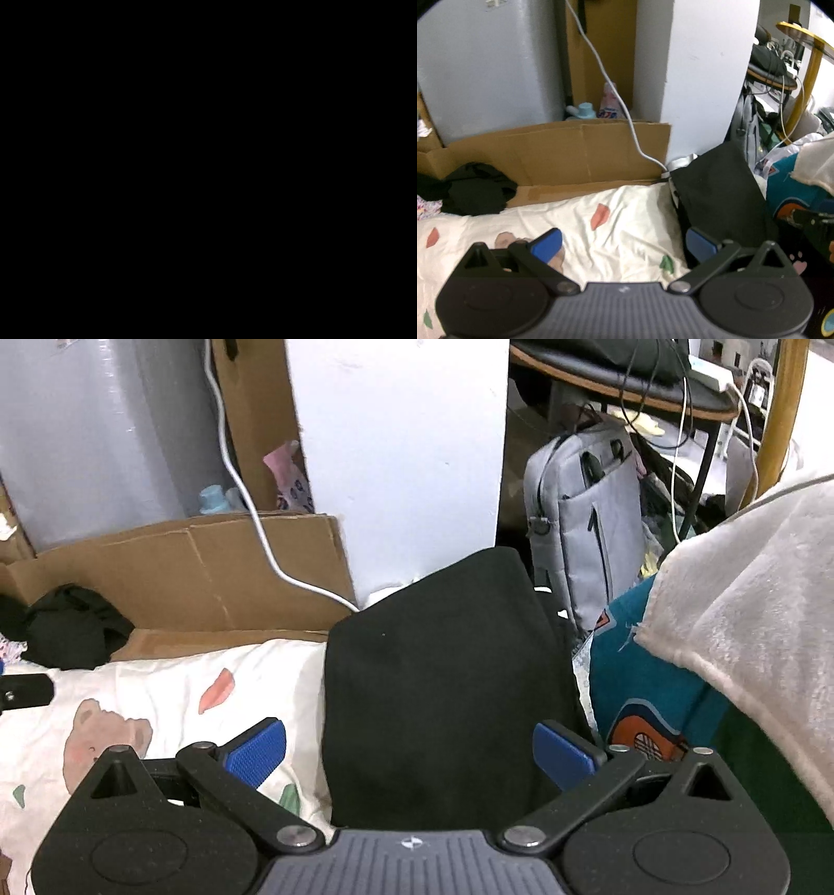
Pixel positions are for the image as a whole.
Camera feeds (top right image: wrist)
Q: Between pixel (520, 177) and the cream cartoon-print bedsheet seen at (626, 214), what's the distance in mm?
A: about 381 millimeters
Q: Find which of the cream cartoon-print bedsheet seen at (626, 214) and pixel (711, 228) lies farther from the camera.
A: the cream cartoon-print bedsheet seen at (626, 214)
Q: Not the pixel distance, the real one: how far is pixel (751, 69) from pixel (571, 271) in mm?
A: about 806 millimeters
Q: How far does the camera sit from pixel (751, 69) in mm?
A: about 450 millimeters
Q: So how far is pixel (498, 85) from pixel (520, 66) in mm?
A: about 85 millimeters
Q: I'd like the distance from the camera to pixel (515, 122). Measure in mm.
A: about 496 millimeters
